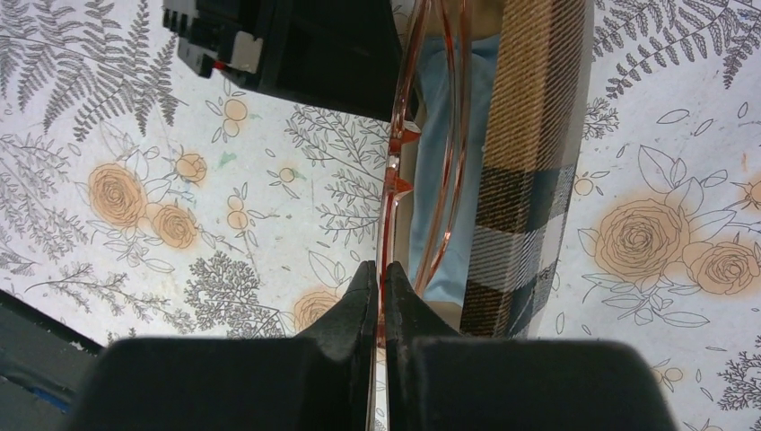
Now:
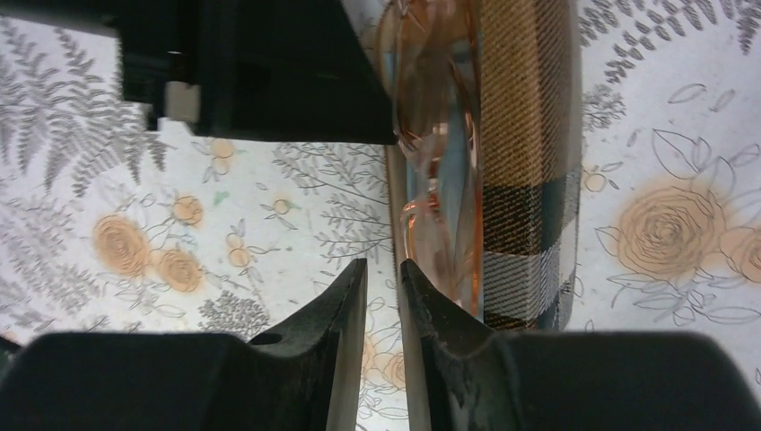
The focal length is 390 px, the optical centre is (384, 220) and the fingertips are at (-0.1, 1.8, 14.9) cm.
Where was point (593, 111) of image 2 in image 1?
[590, 122]
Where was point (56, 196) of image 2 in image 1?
[54, 137]
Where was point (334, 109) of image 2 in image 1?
[360, 86]
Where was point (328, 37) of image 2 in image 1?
[367, 16]
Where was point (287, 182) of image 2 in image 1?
[296, 152]
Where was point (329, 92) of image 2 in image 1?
[359, 68]
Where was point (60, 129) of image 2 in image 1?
[68, 70]
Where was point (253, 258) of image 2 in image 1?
[251, 221]
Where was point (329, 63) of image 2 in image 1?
[363, 41]
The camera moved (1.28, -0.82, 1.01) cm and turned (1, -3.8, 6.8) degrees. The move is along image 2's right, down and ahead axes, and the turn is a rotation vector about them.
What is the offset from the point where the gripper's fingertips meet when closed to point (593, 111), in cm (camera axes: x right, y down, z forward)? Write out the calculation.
In image 1: (590, 122)
Lens distortion: small
Corrected for the turn = (590, 122) rotated by (-1, 3.8, -6.8) degrees = (610, 100)
Shift in x = 610 − 593 = 17 px
Pixels from centre = 610 − 384 = 226 px
Depth = (focal length × move right − pixels from centre × move ahead) ÷ shift = (390 × 1.28 − 226 × 1.01) ÷ 17 = (499.2 − 228.26) ÷ 17 = 270.94 ÷ 17 = 15.9 cm
Right of the camera = (x − centre x) × depth ÷ focal length = (593 − 384) × 15.9 ÷ 390 = 8.5 cm
Down from the camera = (y − centre y) × depth ÷ focal length = (111 − 220) × 15.9 ÷ 390 = -4.4 cm
Offset = (right, down, depth) − fingertips = (8.5, -4.4, 15.9) − (-0.1, 1.8, 14.9) = (8.6, -6.2, 1.0) cm
Would the fingertips close on that exact spot? no
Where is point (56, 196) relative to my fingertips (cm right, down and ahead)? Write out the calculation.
In image 1: (54, 137)
Lens distortion: small
Corrected for the turn = (54, 137) rotated by (-1, 3.8, -6.8) degrees = (90, 184)
Shift in x = 90 − 56 = 34 px
Pixels from centre = 90 − 384 = -294 px
Depth = (focal length × move right − pixels from centre × move ahead) ÷ shift = (390 × 1.28 − (-294) × 1.01) ÷ 34 = (499.2 − (-296.94)) ÷ 34 = 796.14 ÷ 34 = 23.4 cm
Right of the camera ≈ -20.0 cm
Down from the camera ≈ -1.5 cm
Offset = (right, down, depth) − fingertips = (-20.0, -1.5, 23.4) − (-0.1, 1.8, 14.9) = (-19.9, -3.3, 8.5) cm
Would the fingertips close on that exact spot? no
